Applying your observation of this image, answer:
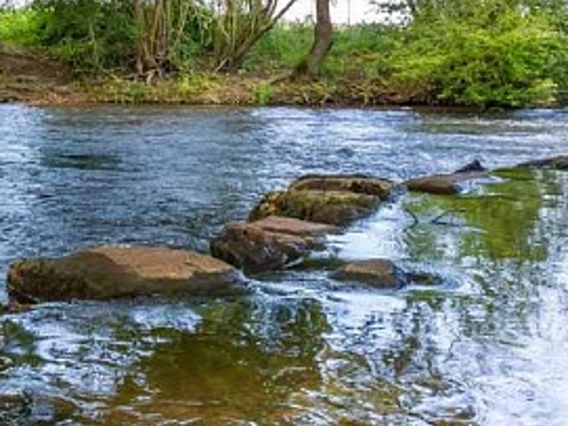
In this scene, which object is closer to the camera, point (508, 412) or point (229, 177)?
point (508, 412)

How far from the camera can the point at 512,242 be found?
20.7 ft

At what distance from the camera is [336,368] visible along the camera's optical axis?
3.65m

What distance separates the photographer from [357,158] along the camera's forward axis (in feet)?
38.0

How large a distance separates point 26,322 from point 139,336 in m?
0.58

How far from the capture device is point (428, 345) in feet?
13.1

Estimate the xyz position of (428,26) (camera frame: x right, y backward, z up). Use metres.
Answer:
(3.74, -24.06, 4.98)

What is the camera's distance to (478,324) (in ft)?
14.2

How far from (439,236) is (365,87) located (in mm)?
18578

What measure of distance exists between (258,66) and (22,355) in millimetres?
23817

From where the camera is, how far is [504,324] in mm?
4327

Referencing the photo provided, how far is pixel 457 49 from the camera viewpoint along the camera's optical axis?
23.1 metres

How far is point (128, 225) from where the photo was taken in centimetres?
659

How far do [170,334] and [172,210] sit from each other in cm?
338

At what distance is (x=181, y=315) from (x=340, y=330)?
2.42ft

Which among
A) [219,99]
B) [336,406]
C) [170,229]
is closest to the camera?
[336,406]

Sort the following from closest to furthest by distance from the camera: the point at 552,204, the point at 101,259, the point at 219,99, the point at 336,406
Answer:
the point at 336,406 < the point at 101,259 < the point at 552,204 < the point at 219,99

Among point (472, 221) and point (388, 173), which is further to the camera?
point (388, 173)

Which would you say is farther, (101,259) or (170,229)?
(170,229)

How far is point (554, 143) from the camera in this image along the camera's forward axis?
14402mm

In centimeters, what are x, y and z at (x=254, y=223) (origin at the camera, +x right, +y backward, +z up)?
(-21, -592, -6)

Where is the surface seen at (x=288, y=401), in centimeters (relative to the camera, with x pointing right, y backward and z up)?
(0, -327, -65)

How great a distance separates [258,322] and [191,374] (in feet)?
2.57
